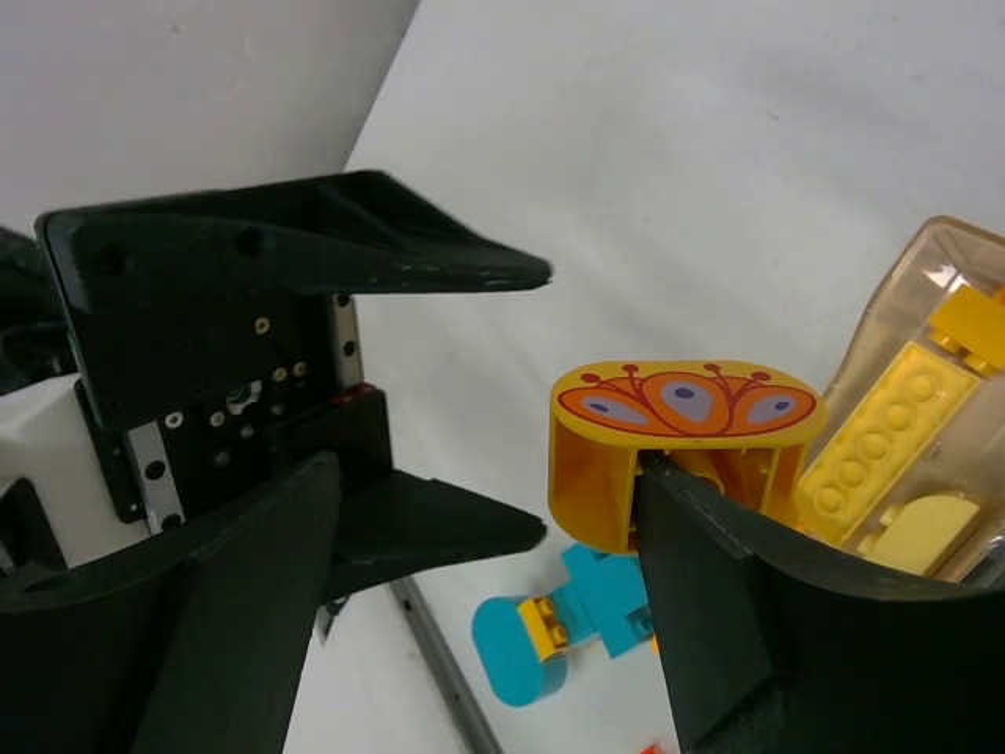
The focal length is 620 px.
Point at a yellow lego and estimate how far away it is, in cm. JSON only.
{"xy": [922, 388], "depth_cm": 26.3}
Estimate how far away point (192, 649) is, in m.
0.080
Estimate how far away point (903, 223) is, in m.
0.286
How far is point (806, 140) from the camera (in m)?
0.321
